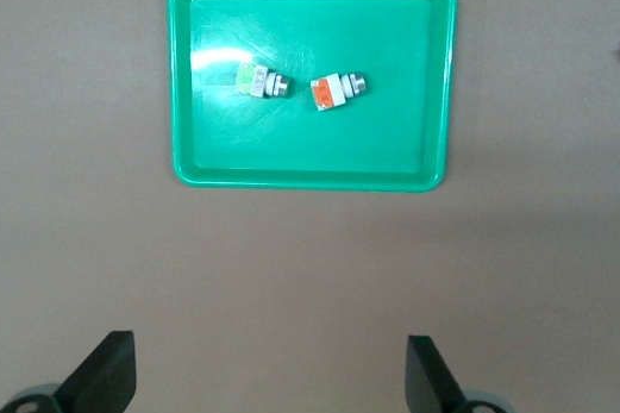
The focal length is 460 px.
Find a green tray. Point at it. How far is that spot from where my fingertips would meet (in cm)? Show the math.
Where the fingertips would meet: at (271, 362), depth ~ 16.4 cm
Green tray: at (384, 27), depth ~ 56.0 cm
Ahead = object depth - fingertip depth = 56.0 - 16.4 = 39.6 cm
Right of the fingertips ~ 11.4 cm
Down from the fingertips ~ -25.8 cm
Straight-line distance = sqrt(ahead**2 + right**2 + down**2) = sqrt(39.6**2 + 11.4**2 + (-25.8)**2) = 48.6 cm
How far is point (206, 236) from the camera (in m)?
0.621
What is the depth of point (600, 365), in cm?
63.4
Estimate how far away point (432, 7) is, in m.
0.551
